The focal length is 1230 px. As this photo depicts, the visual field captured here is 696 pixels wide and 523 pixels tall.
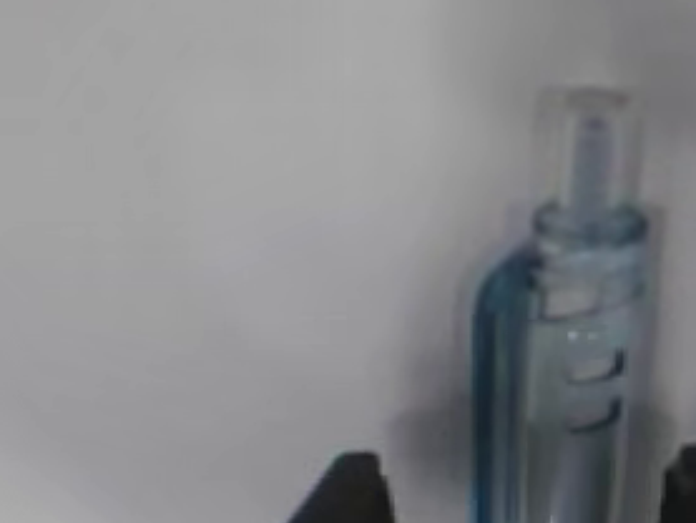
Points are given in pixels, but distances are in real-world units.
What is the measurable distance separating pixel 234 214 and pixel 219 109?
0.035 feet

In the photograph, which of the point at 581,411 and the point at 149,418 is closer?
the point at 581,411

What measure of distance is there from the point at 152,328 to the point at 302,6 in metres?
0.038

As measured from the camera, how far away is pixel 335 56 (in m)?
0.116

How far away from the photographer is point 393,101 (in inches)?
4.57

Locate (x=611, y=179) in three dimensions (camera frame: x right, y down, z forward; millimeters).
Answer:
(24, -8, 112)

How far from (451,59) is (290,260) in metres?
0.027

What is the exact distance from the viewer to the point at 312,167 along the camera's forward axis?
0.121 meters

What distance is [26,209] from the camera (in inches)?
5.08

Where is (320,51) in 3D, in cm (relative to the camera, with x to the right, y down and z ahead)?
(-0.3, -2.0, 11.6)

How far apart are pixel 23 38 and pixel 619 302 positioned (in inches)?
2.40

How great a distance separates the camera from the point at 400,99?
116 millimetres

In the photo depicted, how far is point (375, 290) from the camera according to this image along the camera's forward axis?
124 millimetres

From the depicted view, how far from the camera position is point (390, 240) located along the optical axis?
122 millimetres

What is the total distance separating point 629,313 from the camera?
0.112 m

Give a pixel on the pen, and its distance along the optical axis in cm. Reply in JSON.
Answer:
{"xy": [571, 423], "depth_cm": 11.6}
